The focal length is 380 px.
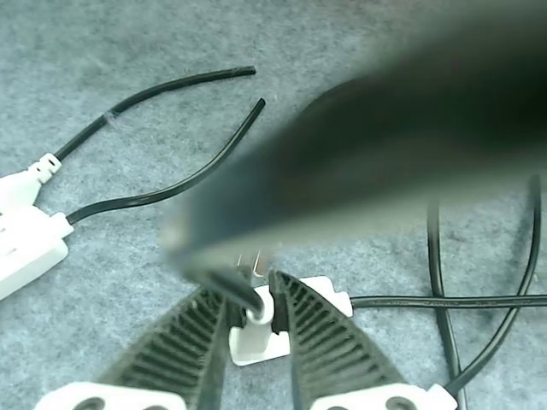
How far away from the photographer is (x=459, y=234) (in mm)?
198

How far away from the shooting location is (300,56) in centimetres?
24.2

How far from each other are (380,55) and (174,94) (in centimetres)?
13.0

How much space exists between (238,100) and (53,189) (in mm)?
113

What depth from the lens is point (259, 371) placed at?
0.174m

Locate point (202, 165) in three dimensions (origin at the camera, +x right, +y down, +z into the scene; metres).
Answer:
(-0.045, -0.022, 0.212)

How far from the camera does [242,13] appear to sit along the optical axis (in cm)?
25.6

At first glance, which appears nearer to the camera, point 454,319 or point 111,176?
point 454,319

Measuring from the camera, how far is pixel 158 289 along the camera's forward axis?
186 mm

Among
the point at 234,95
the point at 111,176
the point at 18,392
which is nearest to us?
the point at 18,392

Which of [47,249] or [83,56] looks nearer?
[47,249]

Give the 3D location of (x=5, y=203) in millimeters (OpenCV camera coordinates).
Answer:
(-134, -1, 186)

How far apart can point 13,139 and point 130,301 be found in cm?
12.0

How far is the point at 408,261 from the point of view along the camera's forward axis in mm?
193

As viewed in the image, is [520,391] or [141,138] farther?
[141,138]

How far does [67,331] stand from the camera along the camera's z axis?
7.06 inches

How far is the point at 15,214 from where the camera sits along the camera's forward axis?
0.595ft

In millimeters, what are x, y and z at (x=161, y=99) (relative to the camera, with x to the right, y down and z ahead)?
(-72, -63, 229)

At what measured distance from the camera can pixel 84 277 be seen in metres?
0.189

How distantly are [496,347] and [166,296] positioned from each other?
151 mm

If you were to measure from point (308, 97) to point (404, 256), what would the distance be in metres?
0.108

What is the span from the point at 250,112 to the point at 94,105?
9.2 centimetres

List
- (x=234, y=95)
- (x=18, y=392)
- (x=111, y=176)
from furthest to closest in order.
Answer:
1. (x=234, y=95)
2. (x=111, y=176)
3. (x=18, y=392)
